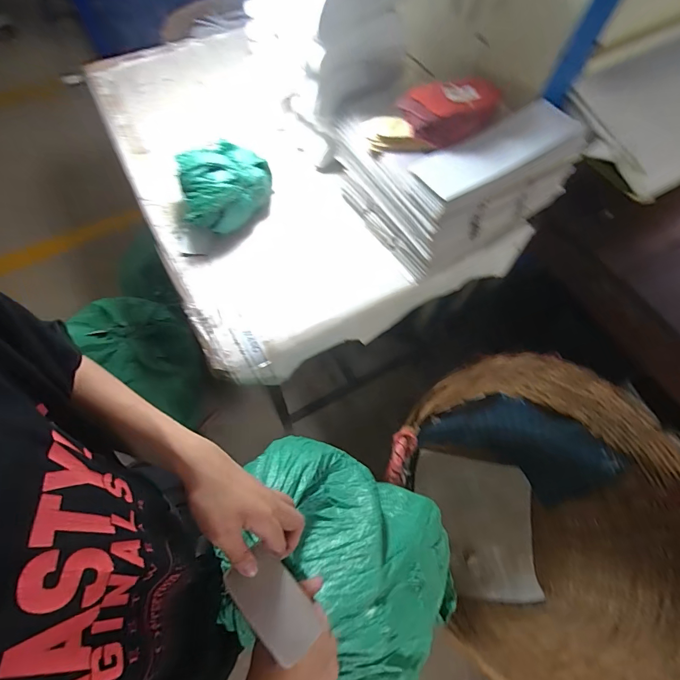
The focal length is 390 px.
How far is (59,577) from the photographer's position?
0.23 metres

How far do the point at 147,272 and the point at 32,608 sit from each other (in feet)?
4.74

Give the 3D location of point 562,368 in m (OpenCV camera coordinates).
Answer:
(0.612, 0.078, 1.059)

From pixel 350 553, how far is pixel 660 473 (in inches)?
37.80

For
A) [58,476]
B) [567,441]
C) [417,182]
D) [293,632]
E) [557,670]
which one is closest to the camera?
[58,476]

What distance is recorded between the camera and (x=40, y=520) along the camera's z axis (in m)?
0.23

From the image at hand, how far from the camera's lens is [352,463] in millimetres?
676

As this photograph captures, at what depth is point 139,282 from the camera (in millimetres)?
1491

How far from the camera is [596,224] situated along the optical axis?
1.00 m

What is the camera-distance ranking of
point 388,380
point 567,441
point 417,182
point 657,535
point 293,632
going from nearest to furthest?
point 293,632 → point 417,182 → point 657,535 → point 567,441 → point 388,380

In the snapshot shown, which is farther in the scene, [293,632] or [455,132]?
[455,132]

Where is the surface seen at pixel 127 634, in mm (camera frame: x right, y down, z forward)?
(-156, 217, 284)

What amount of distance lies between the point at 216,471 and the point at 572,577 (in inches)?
53.21

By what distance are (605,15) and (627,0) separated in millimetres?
156

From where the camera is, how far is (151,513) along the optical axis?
1.386 ft

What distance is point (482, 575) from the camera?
4.158 feet

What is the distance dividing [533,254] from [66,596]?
1.20 m

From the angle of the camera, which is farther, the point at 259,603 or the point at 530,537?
the point at 530,537

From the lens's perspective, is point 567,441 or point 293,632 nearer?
point 293,632

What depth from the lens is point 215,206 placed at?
757 mm

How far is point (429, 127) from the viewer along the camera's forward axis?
2.127ft

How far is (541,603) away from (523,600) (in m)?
0.05

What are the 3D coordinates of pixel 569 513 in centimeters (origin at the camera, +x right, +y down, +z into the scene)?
(74.0, 55.9, 124.3)
